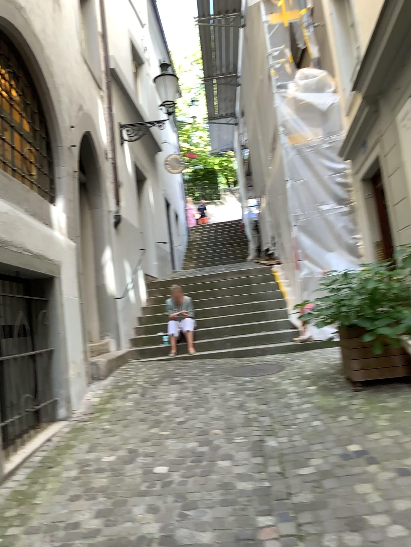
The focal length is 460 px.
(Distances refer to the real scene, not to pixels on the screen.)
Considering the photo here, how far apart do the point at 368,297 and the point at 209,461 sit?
6.56 feet

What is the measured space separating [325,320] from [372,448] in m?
1.39

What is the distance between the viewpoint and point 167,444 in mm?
3453

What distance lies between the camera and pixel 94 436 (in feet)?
12.6

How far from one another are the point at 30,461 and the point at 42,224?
7.33 ft

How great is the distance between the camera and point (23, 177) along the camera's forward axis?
14.1ft

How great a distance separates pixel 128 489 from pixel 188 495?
41 cm

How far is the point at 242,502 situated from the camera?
249 cm

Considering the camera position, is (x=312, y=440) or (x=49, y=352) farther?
(x=49, y=352)

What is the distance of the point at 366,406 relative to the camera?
360 cm

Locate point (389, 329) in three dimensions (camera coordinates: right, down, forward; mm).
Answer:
(1588, 496, 3959)

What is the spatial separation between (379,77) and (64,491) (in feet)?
13.9

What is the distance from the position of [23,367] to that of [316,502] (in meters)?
2.83

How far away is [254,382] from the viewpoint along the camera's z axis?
4902 mm

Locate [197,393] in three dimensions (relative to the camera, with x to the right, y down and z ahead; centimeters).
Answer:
(-10, 127, 479)

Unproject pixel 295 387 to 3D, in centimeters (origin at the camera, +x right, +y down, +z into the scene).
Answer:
(87, 113, 449)

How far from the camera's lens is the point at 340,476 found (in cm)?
259

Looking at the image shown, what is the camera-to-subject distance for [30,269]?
408 centimetres

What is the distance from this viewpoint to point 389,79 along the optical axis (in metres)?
4.18
